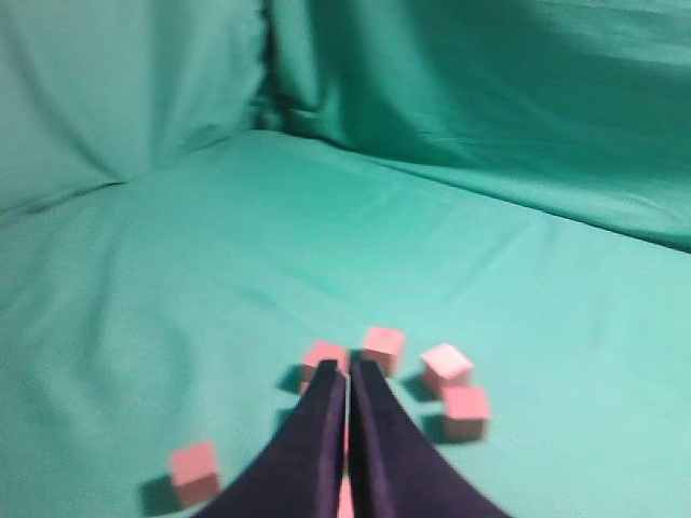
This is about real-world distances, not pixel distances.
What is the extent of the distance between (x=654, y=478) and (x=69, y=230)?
2.383 ft

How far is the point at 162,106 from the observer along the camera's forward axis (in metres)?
0.842

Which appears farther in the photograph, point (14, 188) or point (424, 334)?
point (14, 188)

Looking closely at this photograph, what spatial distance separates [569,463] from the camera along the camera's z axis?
0.396 m

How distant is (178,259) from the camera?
65.7 cm

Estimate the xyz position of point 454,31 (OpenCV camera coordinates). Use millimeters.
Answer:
(134, -262, 673)

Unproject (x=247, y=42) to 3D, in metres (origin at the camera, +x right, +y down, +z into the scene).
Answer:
(-0.168, -0.330, 0.891)

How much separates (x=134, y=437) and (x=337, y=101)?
607 millimetres

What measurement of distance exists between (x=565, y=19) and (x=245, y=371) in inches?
19.29

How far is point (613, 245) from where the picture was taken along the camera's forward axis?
611mm

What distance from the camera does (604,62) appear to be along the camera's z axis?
0.566 m

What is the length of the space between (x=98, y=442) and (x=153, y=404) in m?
0.050

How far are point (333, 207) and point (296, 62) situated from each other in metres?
0.300

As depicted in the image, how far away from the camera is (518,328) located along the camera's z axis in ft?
1.686

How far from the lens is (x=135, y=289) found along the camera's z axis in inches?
24.01

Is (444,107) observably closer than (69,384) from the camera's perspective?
No

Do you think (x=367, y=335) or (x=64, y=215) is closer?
(x=367, y=335)

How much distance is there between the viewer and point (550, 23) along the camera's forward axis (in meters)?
0.584

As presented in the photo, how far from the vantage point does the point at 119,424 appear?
44.5 centimetres

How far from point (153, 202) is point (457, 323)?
499 millimetres

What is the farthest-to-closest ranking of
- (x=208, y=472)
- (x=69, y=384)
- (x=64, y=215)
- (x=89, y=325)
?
(x=64, y=215) > (x=89, y=325) > (x=69, y=384) > (x=208, y=472)

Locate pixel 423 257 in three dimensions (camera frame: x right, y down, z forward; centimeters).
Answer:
(8.9, 2.1, 62.3)

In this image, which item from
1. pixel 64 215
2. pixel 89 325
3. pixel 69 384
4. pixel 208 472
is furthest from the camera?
pixel 64 215
